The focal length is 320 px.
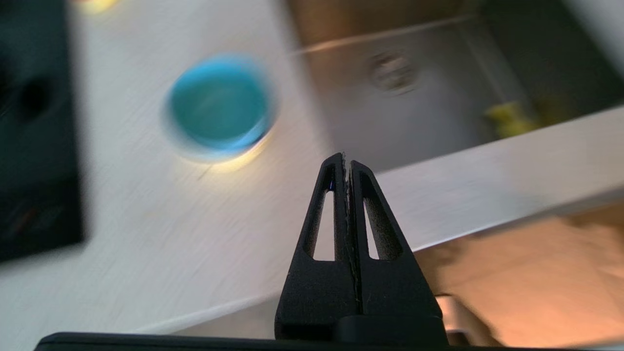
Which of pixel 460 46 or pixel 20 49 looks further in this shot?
pixel 460 46

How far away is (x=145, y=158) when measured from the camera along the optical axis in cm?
38.5

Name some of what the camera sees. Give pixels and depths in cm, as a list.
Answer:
- blue bowl (220, 104): 34.9 cm
- sponge (507, 120): 65.5 cm

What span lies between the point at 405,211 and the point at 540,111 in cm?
47.1

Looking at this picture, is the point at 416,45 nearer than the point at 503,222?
No

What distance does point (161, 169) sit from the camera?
0.380m

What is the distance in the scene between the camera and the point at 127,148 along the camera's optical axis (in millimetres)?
388

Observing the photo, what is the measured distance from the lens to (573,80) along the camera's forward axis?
1.833 ft

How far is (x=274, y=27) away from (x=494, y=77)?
52.0 cm

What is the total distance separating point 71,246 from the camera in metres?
0.342

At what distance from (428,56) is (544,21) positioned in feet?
0.692

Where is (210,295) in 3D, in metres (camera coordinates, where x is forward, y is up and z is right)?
(0.334, -0.122, -0.109)

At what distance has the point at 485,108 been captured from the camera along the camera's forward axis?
2.188 feet

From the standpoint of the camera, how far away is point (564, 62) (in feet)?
1.857

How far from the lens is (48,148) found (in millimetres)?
381

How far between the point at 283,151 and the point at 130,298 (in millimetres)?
229

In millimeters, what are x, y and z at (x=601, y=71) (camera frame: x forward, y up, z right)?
(517, 176, 472)

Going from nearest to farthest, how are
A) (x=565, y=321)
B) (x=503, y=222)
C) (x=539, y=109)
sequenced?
(x=503, y=222), (x=539, y=109), (x=565, y=321)
